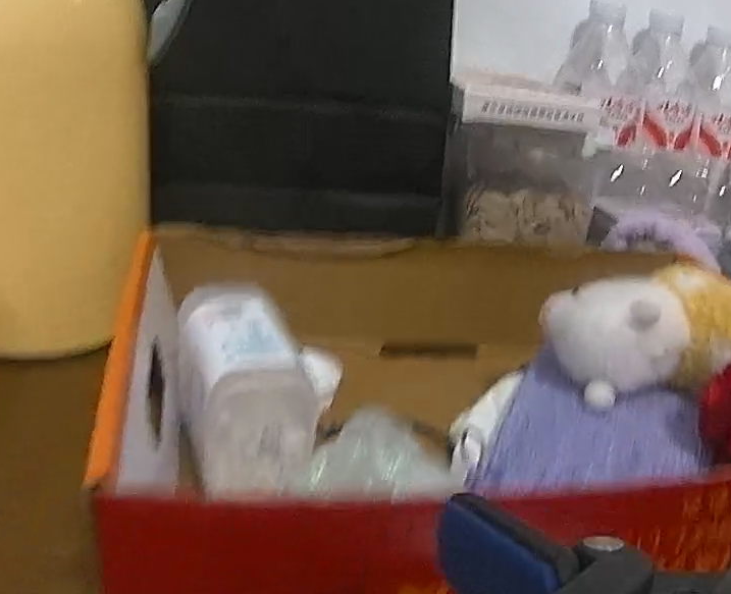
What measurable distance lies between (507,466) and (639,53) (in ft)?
1.568

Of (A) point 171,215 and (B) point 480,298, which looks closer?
(B) point 480,298

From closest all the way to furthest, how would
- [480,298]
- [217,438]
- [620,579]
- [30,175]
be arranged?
[620,579] < [217,438] < [30,175] < [480,298]

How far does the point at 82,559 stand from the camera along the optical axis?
256mm

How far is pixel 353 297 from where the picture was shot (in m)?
0.428

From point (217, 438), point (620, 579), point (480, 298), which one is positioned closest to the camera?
point (620, 579)

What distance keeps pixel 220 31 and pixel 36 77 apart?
7.18 inches

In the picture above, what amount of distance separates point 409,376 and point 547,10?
0.385 m

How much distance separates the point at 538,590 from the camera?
4.13 inches

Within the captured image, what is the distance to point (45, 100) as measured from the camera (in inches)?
13.75

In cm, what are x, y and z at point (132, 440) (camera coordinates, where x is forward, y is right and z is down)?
(23.3, -7.4, 4.6)

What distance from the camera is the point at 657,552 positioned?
0.234 metres

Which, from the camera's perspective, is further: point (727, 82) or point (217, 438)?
point (727, 82)

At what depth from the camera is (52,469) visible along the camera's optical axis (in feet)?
0.997

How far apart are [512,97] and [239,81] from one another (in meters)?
0.187

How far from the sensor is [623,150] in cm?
62.8

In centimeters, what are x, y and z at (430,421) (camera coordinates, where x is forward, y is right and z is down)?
(38.3, 3.4, 6.2)

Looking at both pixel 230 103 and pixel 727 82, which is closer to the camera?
pixel 230 103

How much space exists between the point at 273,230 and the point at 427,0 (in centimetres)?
19.7

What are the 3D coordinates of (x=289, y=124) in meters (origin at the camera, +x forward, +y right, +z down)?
(0.520, -0.051, -0.120)

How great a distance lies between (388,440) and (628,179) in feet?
1.566

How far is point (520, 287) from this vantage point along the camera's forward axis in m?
0.447

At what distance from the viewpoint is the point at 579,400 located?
1.105 ft
